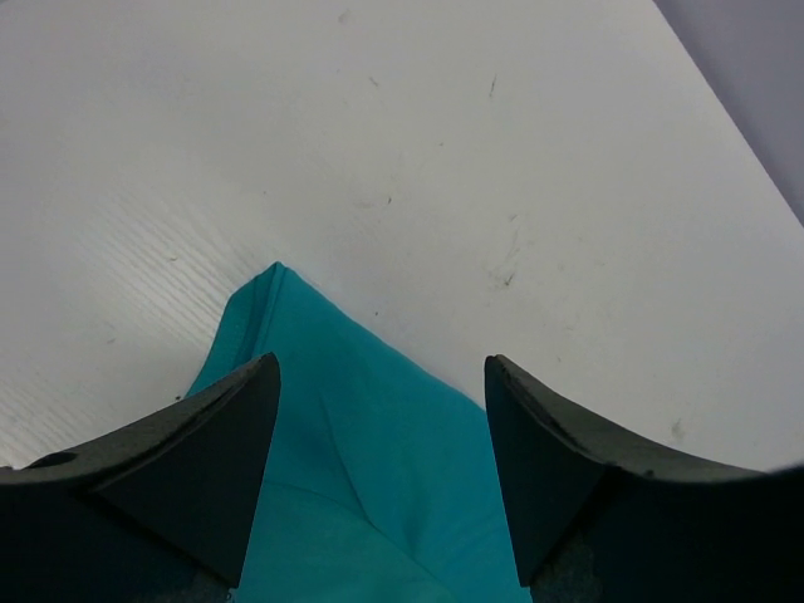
<question>how far is the cloth near (381, 503) off the gripper centerline, left or right, in meters?</question>
<answer>left by 0.005 m</answer>
